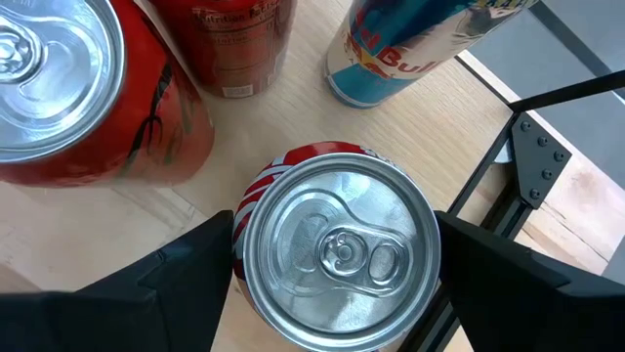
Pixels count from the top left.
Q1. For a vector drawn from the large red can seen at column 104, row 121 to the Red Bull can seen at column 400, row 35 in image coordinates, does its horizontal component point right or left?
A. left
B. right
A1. B

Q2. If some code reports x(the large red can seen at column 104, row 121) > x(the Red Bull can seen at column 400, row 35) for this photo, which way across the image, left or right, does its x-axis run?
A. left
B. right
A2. A

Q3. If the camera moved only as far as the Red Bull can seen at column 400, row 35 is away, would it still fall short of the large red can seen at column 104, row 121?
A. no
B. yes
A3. A

